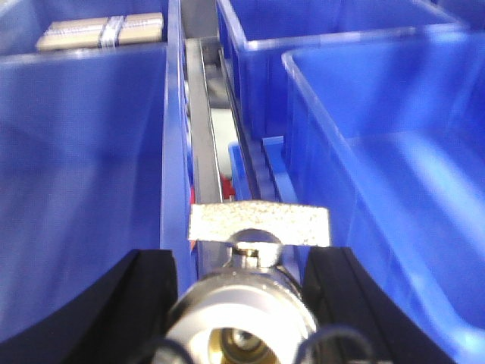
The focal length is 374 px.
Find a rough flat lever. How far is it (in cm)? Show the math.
Pixel: (259, 224)
Opposite edges: (190, 218), (329, 225)
Size in pixels = √((329 − 190)² + (225 − 218)²) = 139 px
Real size ≈ 4.8 cm
Depth = focal length × real size ÷ size in pixels = 374 × 4.8 ÷ 139 = 12.9 cm
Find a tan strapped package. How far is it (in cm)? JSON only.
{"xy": [102, 31], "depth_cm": 78.1}
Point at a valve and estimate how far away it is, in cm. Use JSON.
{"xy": [241, 319], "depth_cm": 9.1}
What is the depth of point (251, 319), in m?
0.091
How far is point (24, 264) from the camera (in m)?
0.436
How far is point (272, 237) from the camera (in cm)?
12.0
